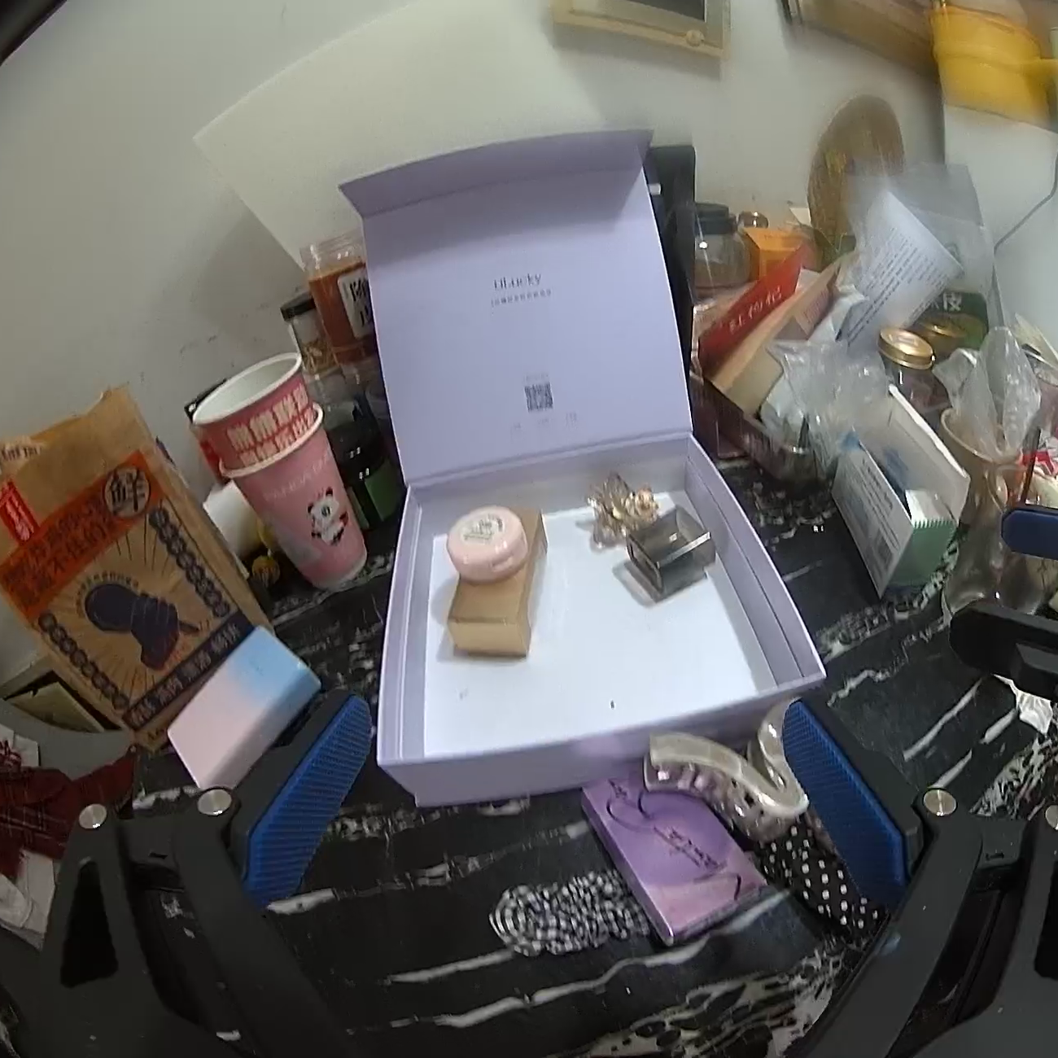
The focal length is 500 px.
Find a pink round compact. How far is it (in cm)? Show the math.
Position in the image: (486, 541)
Edge pixels: (453, 562), (523, 527)
Size in the image = sqrt((523 - 453)^2 + (562 - 527)^2) = 78 px
Real size: about 4.8 cm
Distance from the camera = focal length * real size / size in the image = 500 * 4.8 / 78 = 30.8 cm
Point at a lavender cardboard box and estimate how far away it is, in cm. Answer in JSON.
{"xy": [680, 861], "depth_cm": 18.5}
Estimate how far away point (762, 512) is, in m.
0.386
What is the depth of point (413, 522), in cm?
35.9
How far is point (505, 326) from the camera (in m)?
0.337
